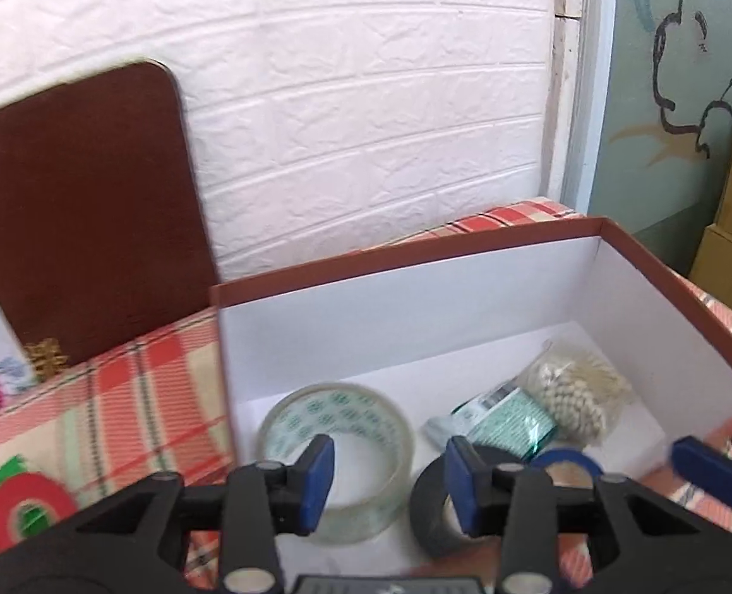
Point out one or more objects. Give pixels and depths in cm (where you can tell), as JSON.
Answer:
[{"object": "blue tape roll", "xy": [562, 456], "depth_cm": 24.7}, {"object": "checked cloth", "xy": [146, 384], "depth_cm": 32.9}, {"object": "clear tape roll", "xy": [298, 416]}, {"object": "green packet", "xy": [494, 423], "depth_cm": 26.2}, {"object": "black tape roll", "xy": [432, 518], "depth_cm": 22.7}, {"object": "brown board", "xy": [71, 215], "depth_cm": 31.0}]

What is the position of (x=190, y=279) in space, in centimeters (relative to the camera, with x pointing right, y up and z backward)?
(-15.4, 1.7, -39.4)

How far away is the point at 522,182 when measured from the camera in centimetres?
61.1

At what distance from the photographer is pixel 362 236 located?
51.0 centimetres

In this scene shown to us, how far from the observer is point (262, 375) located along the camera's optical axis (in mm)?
292

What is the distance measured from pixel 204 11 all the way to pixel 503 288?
315mm

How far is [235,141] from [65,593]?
386mm

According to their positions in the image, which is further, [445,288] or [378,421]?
[445,288]

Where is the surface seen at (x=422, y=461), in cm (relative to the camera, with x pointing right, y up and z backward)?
(3.4, -9.8, -27.0)

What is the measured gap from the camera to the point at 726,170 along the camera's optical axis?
1021mm

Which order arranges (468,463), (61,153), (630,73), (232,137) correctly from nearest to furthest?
(468,463)
(61,153)
(232,137)
(630,73)

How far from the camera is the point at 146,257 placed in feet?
1.186

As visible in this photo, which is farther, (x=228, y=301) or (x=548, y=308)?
(x=548, y=308)

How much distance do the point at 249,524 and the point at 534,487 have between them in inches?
2.29

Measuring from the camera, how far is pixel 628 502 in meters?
0.075

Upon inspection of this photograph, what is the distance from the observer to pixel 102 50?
28.1cm

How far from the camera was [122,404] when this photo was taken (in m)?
0.315

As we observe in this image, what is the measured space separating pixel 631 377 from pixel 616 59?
0.511m
